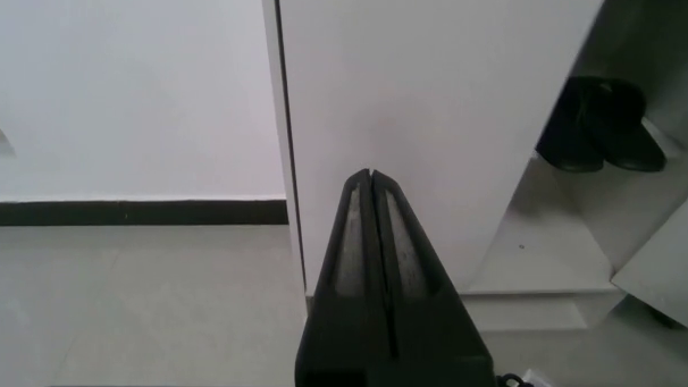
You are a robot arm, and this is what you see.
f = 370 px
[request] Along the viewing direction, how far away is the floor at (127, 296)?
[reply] 68.9 centimetres
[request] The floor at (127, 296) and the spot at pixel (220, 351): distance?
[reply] 22.0 centimetres
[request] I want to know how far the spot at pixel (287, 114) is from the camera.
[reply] 32.0 centimetres
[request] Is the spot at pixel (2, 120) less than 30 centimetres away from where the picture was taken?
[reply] no
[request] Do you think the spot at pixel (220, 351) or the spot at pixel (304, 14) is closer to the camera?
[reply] the spot at pixel (304, 14)
